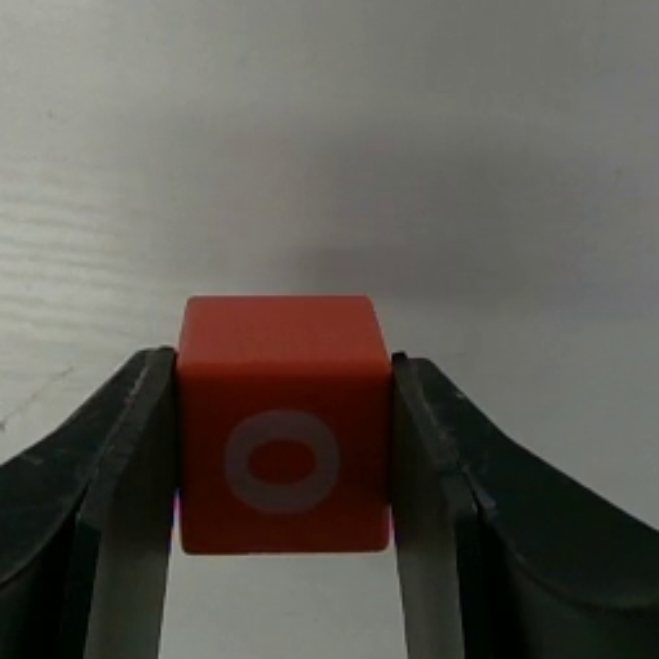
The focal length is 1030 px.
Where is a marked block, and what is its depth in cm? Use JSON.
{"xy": [281, 380], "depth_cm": 13.5}
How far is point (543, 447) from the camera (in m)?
0.219
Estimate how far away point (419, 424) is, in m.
0.112
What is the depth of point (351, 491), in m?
0.139
